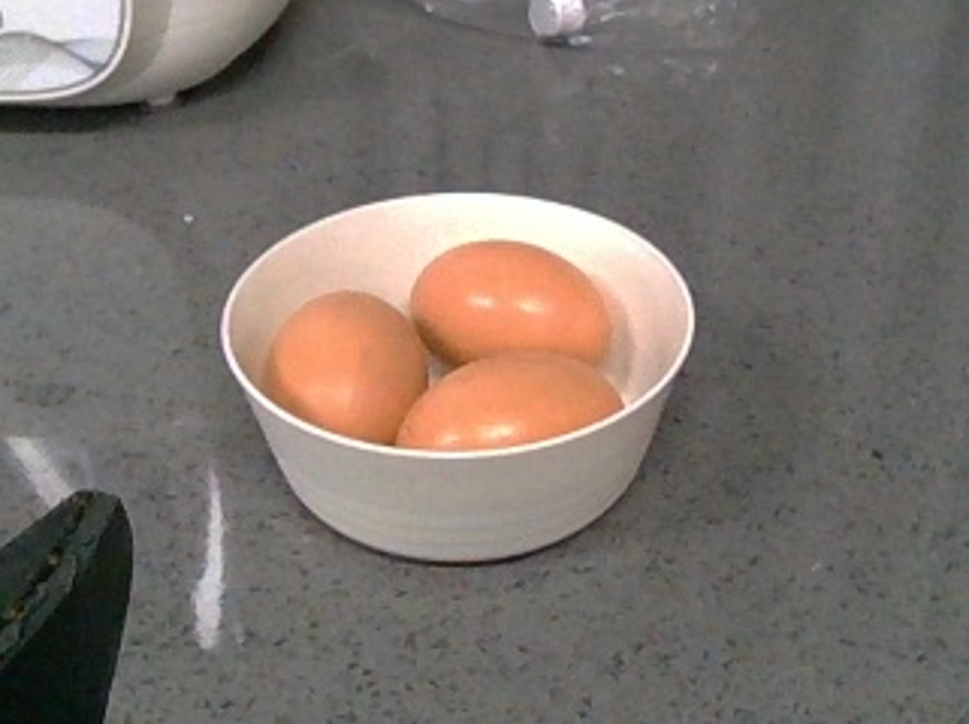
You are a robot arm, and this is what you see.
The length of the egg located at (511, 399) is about 1.9 inches.
